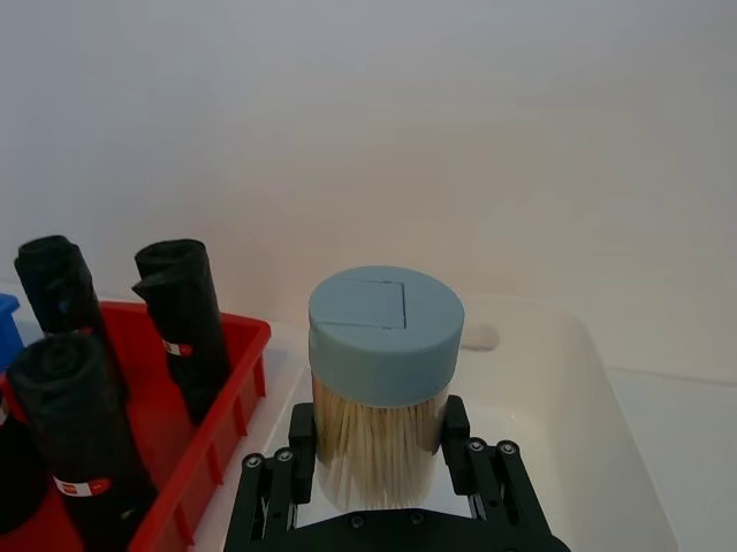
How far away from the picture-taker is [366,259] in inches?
18.13

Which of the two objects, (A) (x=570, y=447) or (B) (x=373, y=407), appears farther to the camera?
(A) (x=570, y=447)

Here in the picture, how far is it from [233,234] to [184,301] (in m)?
0.172

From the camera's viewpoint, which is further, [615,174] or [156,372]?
[156,372]

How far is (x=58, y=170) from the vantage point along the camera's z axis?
0.471 meters

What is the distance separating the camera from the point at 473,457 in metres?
0.135

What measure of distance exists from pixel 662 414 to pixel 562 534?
191 mm

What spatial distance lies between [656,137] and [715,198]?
0.074 m

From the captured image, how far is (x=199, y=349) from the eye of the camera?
339 millimetres

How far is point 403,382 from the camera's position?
116 millimetres

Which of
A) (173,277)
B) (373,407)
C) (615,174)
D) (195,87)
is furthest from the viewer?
(195,87)

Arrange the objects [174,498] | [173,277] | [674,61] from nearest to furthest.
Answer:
[174,498], [173,277], [674,61]

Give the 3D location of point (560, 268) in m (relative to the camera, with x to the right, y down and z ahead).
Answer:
(0.181, -0.008, 0.424)

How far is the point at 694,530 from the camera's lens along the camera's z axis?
1.070 ft

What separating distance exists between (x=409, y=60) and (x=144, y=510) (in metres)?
0.362

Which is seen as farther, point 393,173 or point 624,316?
point 624,316

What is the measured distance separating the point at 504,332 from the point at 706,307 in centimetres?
20.6

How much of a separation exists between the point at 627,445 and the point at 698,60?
274mm

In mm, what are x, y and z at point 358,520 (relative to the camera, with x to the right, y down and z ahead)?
(-2, 57, 106)

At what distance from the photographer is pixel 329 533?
0.339 ft

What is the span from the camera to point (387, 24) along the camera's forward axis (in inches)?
13.63

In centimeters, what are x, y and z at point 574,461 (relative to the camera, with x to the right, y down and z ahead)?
(14.5, 13.0, 31.5)

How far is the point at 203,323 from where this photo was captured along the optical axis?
0.332 meters
